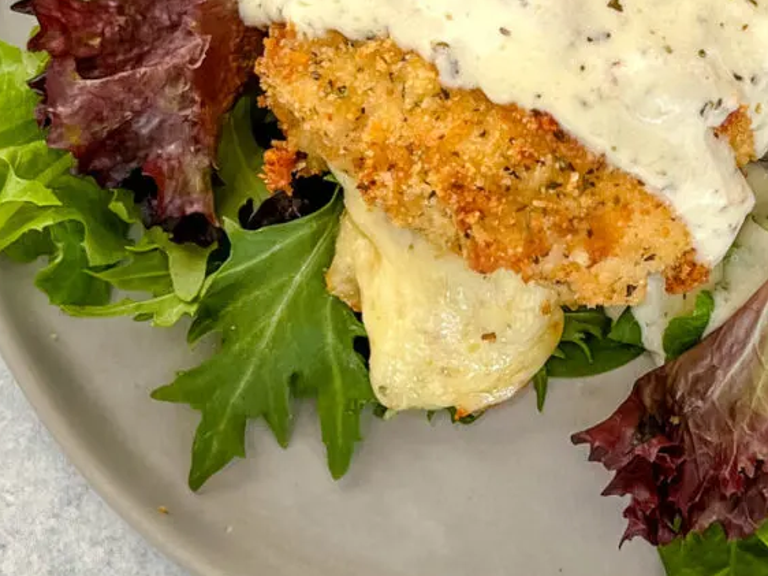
<question>need distance the red leaf lettuce at (149, 19) to the breaded chicken breast at (481, 142)
Round it. Say it as you would aloud.</question>
<answer>eight centimetres</answer>
<question>What is the depth value of the red leaf lettuce at (149, 19)? Round it. Say it as you would aloud.</question>
<answer>thirty-seven centimetres</answer>
<question>Depth to the breaded chicken breast, please. Round it. Say it as you would aloud.</question>
<answer>thirty-five centimetres</answer>
